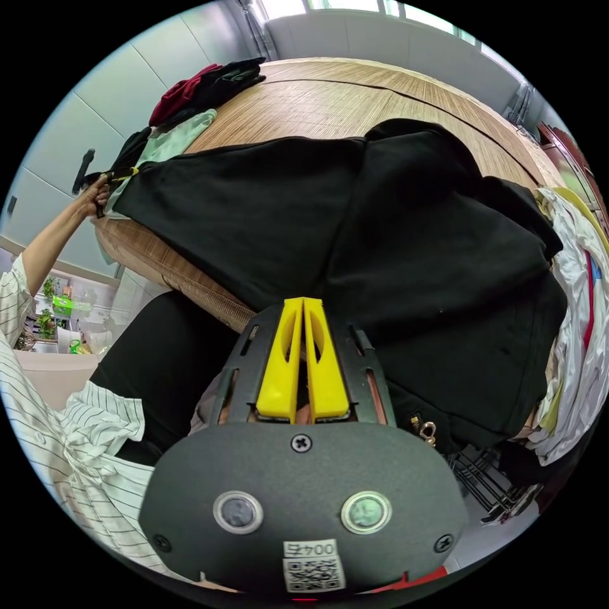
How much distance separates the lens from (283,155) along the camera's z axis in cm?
22.1

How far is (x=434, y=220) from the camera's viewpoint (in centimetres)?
17.0

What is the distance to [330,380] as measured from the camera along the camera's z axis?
7.0 cm

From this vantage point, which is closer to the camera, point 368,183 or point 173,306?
point 368,183

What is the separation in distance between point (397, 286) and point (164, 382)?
14.06 inches

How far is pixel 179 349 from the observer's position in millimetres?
257

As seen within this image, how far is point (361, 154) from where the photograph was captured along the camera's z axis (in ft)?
0.617

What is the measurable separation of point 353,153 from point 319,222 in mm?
134

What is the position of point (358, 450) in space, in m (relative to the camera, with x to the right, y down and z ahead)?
(0.017, 0.042, 0.041)

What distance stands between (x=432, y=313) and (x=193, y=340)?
1.177 ft

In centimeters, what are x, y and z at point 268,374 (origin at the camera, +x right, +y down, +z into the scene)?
(-1.5, 2.8, 7.2)

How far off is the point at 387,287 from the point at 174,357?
0.332m

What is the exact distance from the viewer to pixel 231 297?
0.211m

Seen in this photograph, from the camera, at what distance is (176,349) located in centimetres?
25.3

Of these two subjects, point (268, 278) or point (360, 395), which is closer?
point (360, 395)

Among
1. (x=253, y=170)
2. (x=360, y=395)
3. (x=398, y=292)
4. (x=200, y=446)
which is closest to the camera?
(x=200, y=446)

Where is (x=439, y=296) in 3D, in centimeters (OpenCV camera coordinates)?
(14.7, -1.3, 15.6)

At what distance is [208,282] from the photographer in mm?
222

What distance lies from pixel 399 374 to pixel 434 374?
1.49 inches

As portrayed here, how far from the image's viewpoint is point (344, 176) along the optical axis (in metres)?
0.199

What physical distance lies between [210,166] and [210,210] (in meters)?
0.131

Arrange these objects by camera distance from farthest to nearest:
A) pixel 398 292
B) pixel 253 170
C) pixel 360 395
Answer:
1. pixel 253 170
2. pixel 398 292
3. pixel 360 395

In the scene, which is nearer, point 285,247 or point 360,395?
point 360,395
